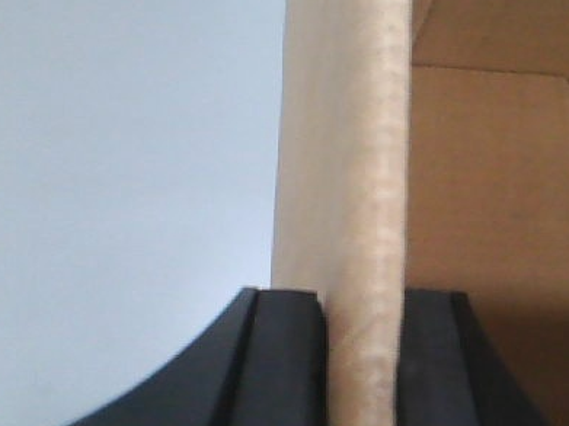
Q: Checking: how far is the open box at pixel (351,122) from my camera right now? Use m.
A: 0.110 metres.
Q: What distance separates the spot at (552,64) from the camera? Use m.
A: 0.353 metres.
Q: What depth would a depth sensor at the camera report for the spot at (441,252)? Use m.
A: 0.343 metres.
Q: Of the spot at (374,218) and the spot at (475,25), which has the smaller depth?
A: The spot at (374,218).
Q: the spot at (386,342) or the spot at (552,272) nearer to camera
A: The spot at (386,342).
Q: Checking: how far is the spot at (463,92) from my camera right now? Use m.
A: 0.362 metres.
